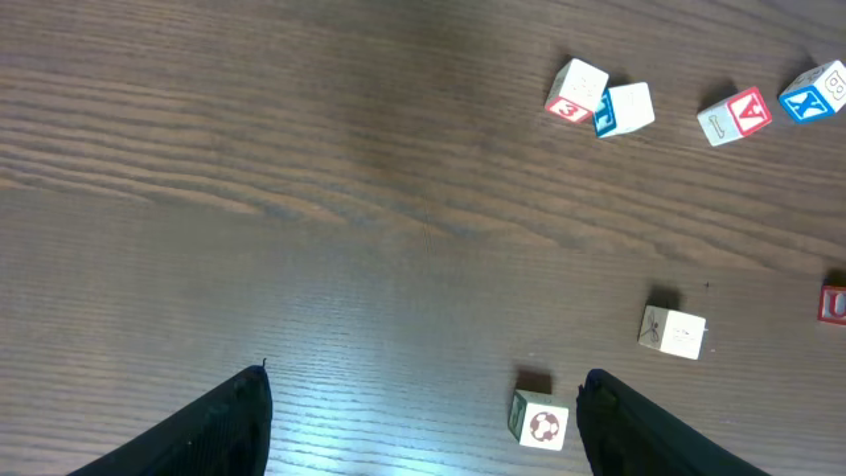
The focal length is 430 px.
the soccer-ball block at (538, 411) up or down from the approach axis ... Down
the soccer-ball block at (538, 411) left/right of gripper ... Right
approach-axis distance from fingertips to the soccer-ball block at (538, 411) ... 138 millimetres
